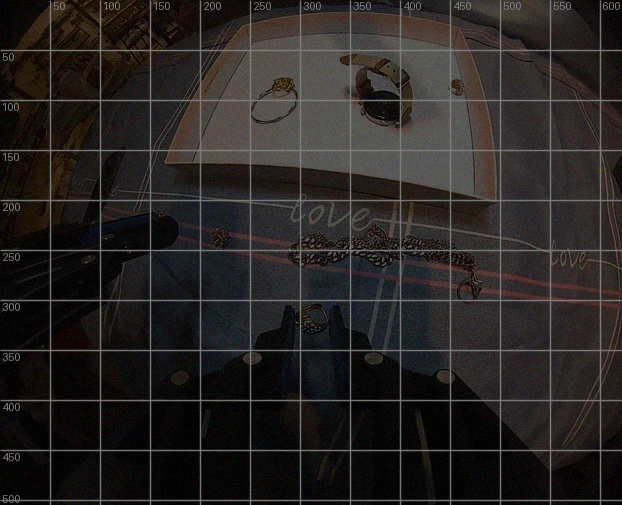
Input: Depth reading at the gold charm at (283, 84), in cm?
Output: 21.0
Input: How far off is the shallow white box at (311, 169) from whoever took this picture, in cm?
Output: 16.1
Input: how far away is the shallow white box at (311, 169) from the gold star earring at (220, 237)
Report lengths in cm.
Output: 10.2
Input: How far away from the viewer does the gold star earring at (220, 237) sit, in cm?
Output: 20.4
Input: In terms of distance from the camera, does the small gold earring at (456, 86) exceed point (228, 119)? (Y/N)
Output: N.
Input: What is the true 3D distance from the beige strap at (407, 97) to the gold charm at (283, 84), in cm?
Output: 13.5
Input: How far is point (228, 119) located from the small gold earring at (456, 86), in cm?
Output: 25.2
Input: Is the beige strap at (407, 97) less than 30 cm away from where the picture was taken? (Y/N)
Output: Y.
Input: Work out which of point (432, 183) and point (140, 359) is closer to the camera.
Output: point (432, 183)
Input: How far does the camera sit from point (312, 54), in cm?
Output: 21.7
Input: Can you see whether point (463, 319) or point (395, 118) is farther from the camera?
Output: point (395, 118)
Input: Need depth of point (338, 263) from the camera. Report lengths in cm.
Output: 18.5
